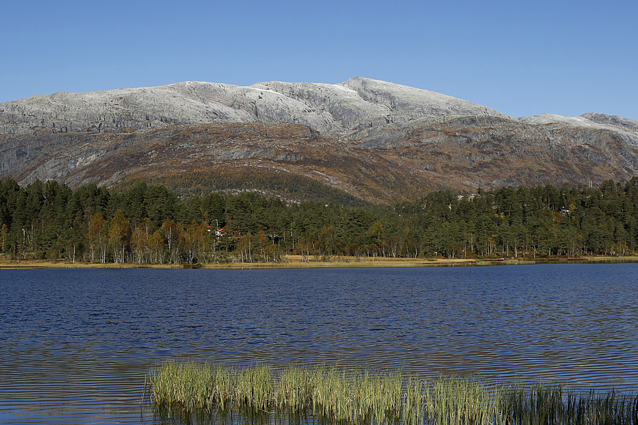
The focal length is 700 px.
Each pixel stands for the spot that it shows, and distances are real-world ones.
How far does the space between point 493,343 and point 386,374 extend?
12.6m

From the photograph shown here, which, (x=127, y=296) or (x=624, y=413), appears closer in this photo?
(x=624, y=413)

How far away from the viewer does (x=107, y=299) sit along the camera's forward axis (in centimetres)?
7342

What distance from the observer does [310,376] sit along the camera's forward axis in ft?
79.7

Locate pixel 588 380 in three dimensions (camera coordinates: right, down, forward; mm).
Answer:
(10254, 6410, 26599)

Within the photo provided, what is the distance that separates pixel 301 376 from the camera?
23.4 m

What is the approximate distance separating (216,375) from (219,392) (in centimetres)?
133

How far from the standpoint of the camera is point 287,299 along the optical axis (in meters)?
75.3

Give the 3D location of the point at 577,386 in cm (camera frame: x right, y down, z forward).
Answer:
(935, 629, 2530)

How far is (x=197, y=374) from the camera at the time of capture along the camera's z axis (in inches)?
939

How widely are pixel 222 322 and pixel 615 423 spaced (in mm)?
36503

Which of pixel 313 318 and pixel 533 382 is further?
pixel 313 318

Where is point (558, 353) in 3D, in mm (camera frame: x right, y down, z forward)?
(11684, 6924, 34120)

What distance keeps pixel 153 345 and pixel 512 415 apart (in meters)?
24.0

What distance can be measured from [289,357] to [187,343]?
8118 millimetres

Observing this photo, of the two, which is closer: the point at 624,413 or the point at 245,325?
the point at 624,413

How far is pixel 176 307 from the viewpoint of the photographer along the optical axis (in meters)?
64.0

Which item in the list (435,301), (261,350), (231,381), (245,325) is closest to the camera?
(231,381)

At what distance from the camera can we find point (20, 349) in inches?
1411

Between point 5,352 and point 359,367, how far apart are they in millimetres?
18088

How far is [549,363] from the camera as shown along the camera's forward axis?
31022 mm

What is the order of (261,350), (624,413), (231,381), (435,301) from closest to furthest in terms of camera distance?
(624,413), (231,381), (261,350), (435,301)

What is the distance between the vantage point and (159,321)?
167 ft
